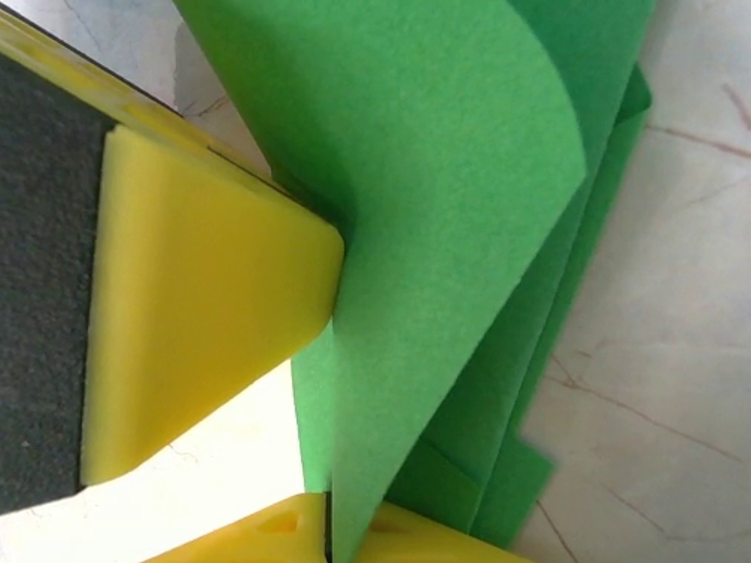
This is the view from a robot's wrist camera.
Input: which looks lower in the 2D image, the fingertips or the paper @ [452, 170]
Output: the fingertips
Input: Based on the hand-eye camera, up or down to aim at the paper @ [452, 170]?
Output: up
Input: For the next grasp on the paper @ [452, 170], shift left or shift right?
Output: right
